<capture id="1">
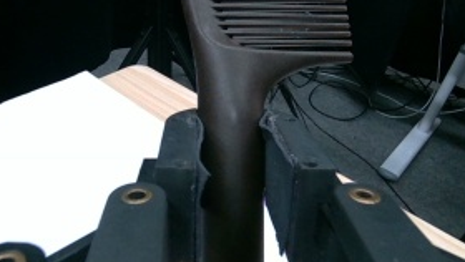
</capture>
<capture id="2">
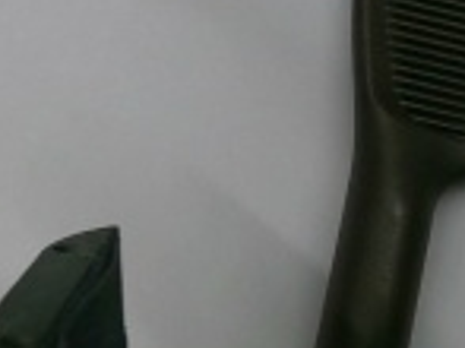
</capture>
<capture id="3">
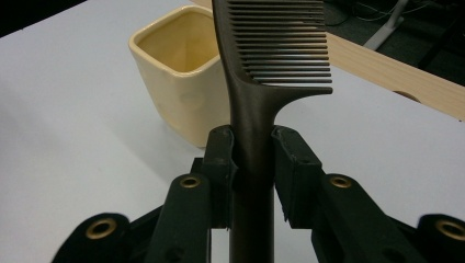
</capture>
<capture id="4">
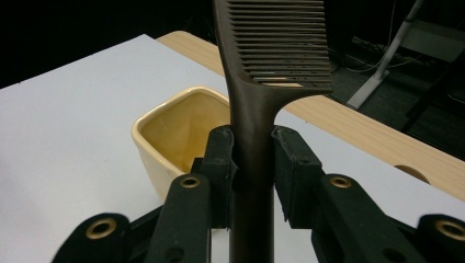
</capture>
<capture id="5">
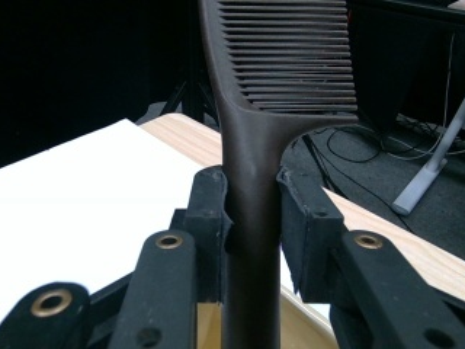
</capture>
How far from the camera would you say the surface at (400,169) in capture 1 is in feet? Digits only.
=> 4.4
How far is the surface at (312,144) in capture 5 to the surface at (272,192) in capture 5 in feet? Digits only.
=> 5.0
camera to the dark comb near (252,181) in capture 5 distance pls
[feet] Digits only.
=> 0.3
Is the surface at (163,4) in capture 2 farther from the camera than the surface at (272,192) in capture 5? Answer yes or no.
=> Yes.
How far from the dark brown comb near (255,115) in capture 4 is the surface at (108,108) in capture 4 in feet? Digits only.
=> 1.1
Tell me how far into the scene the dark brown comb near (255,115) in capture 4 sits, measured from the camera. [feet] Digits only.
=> 0.3
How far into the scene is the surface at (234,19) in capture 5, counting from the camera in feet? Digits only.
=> 0.3
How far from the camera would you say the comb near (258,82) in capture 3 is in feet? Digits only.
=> 0.3
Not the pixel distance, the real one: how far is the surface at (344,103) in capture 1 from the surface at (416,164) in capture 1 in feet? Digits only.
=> 1.4
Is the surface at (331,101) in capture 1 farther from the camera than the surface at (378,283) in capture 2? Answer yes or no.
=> Yes.
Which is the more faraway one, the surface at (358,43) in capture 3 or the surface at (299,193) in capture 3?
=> surface at (358,43) in capture 3
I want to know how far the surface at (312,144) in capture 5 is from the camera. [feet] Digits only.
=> 5.2
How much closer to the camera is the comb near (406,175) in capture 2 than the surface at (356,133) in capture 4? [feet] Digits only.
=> 0.7
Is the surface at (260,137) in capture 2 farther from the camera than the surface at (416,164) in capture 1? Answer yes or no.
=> No.
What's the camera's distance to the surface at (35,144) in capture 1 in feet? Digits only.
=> 1.2
